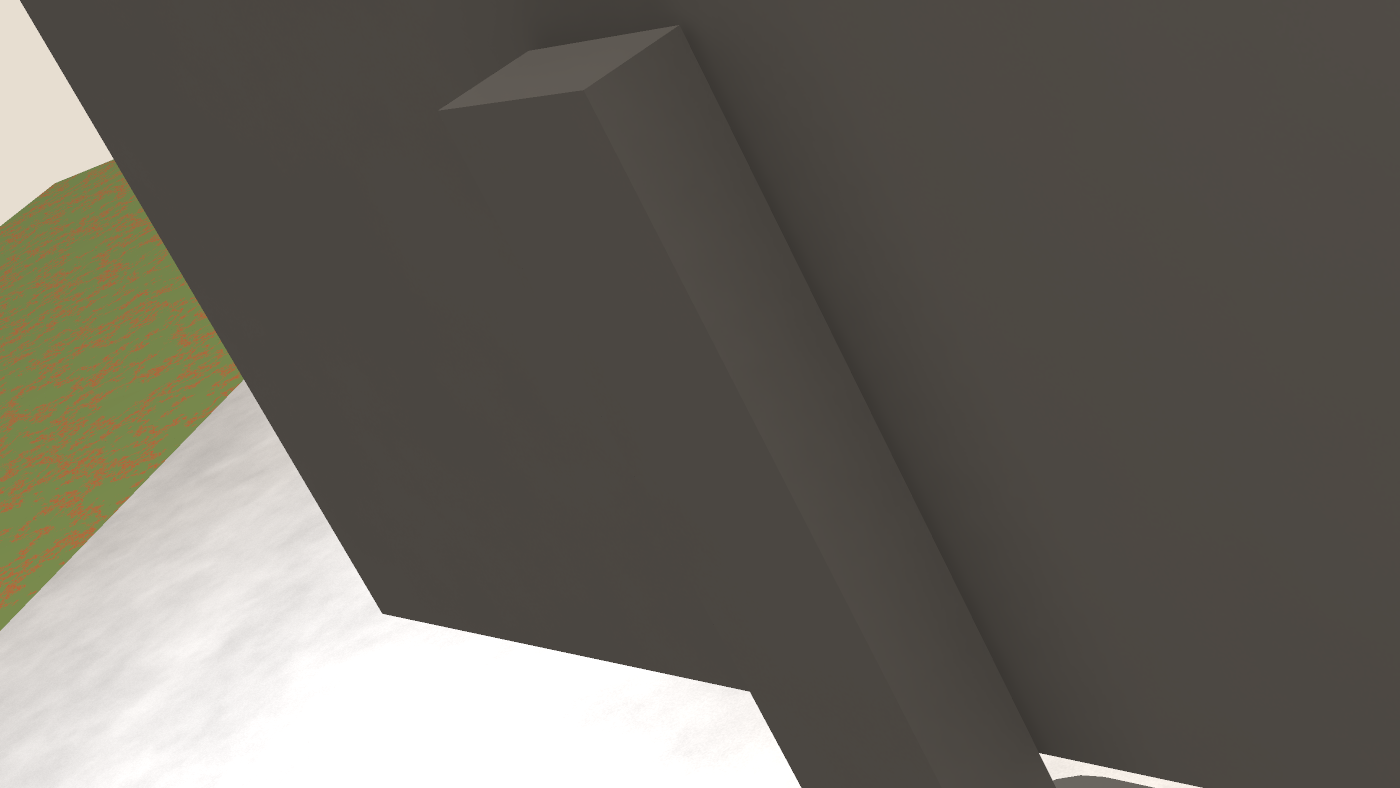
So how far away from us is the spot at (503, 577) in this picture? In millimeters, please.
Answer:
680
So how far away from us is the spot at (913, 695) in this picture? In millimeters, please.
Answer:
499
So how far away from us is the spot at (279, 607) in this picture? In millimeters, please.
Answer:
1137
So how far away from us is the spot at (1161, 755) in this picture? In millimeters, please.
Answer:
488
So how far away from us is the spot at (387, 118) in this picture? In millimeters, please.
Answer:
574
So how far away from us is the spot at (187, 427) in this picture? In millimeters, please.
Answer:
4128
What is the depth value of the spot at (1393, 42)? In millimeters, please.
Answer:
341
